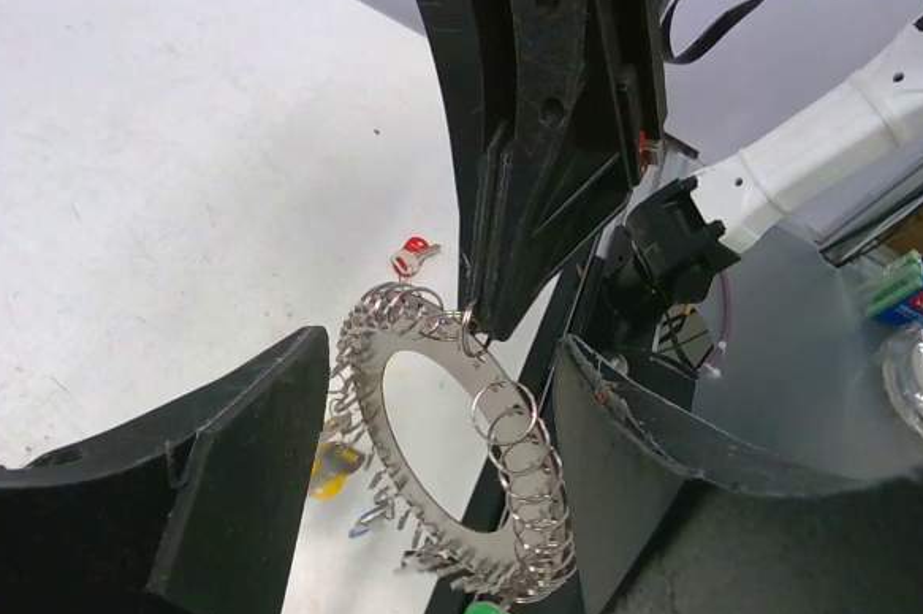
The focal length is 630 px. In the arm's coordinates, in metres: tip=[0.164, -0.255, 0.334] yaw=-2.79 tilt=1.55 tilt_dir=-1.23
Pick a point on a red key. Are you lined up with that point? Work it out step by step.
Red key: at (417, 253)
Going straight down, the gripper lands at: (289, 595)
Gap right in the picture ≈ 0.063 m
Gap up in the picture ≈ 0.289 m
Picture right, in the arm's axes = (cos(yaw), sin(yaw)) = (cos(-2.79), sin(-2.79)) = (-0.939, -0.344)
Picture up, in the arm's axes = (-sin(yaw), cos(yaw)) = (0.344, -0.939)
Move = gap right * picture right + gap up * picture up = 0.063 * (-0.939, -0.344) + 0.289 * (0.344, -0.939) = (0.040, -0.293) m
Goal = tip + move = (0.164, -0.255) + (0.040, -0.293) = (0.204, -0.548) m
Length of the move = sqrt(0.040^2 + (-0.293)^2) = 0.296 m
Lined up (within 0.02 m)? 0.296 >= 0.02, so no
